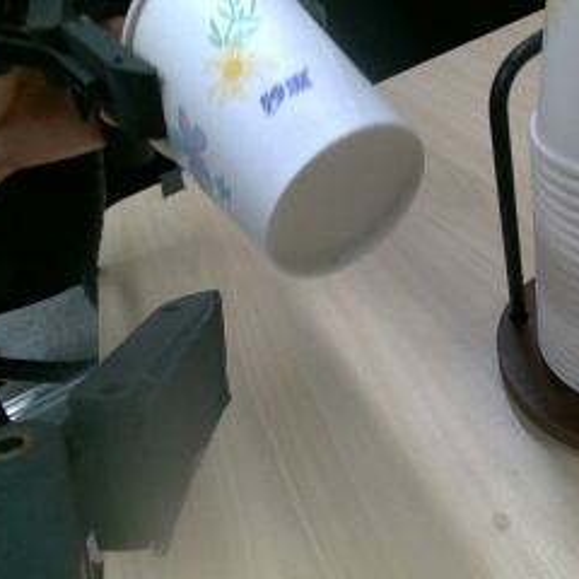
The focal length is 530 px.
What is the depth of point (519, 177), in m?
0.339
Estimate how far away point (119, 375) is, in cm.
7.0
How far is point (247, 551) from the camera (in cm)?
20.7
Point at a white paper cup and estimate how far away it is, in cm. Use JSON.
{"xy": [295, 145], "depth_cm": 12.6}
